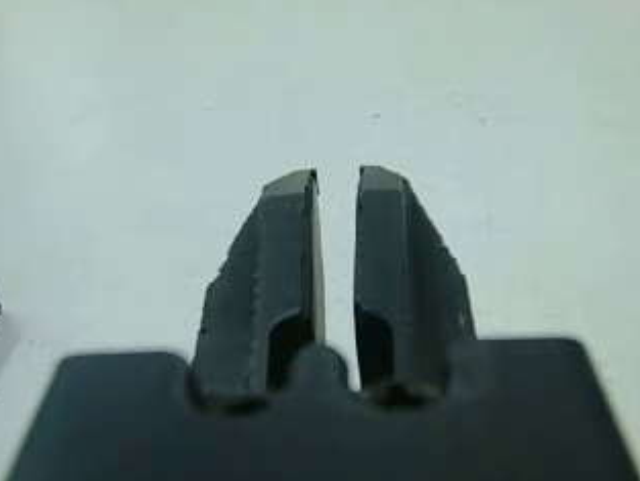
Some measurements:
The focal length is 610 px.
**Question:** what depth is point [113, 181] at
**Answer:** About 27 centimeters

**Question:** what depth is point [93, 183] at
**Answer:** About 27 centimeters

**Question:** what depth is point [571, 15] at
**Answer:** About 34 centimeters

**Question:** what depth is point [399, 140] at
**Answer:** About 26 centimeters

